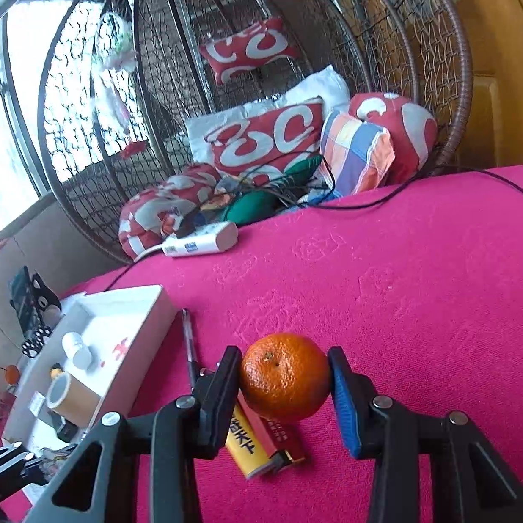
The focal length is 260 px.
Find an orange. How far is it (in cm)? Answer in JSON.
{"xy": [285, 373], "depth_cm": 9.7}
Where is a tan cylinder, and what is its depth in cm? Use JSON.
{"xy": [75, 408], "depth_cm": 17.9}
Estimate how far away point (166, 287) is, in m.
0.350
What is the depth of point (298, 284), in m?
0.259
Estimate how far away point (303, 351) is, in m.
0.103
